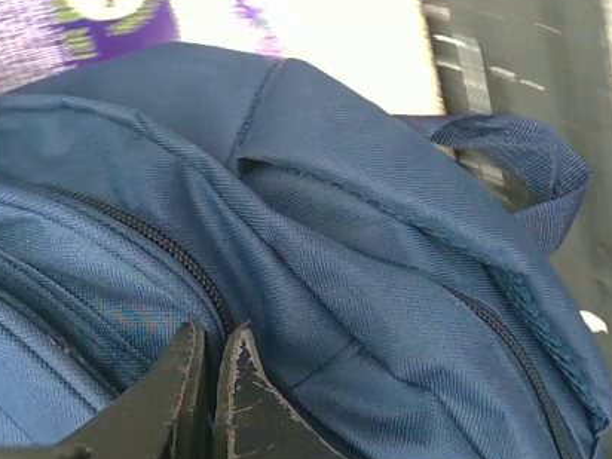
I need to know which of the point at column 54, row 412 and the point at column 490, row 290 is farther from the camera. The point at column 490, row 290, I'd say.
Tell me the distance from the viewpoint to the point at column 541, row 339. Roughly is fine. It's 18cm away.
Is the point at column 392, row 230 further away from the camera than the point at column 219, row 300? Yes
What is the Euclidean distance between the point at column 490, row 290 and the point at column 219, row 300? Roughly is fine. Somewhere around 8cm.
From where this photo was taken, how far away is the point at column 331, row 385? Roughly is fine. Roughly 15cm.
what is distance of the point at column 176, row 238 to the camera
Roughly is fine. It's roughly 15cm from the lens.
Distance, the point at column 54, row 412 to the point at column 331, row 385? Roughly is fine. Somewhere around 7cm.
